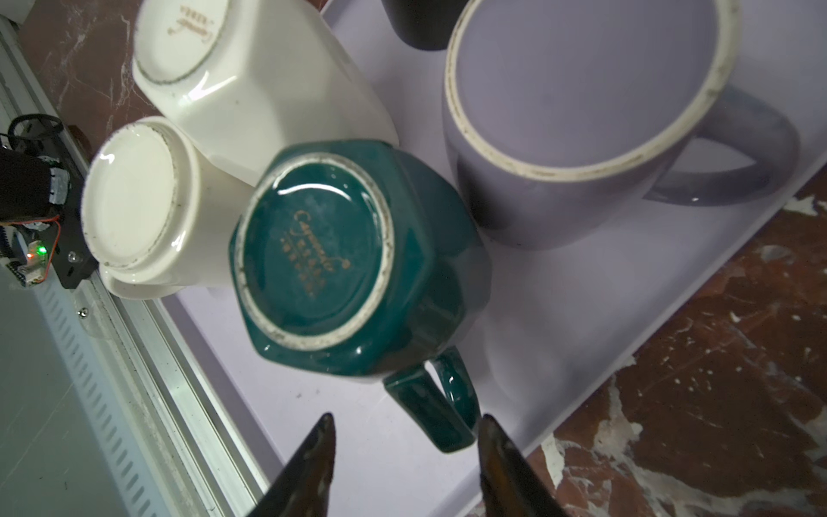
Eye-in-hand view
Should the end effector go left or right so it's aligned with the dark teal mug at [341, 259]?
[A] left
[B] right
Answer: A
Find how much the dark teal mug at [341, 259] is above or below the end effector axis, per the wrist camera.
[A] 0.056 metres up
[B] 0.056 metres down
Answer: A
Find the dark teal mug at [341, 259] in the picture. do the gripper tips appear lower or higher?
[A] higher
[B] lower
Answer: B
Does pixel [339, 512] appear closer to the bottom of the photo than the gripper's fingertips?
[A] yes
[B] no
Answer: A
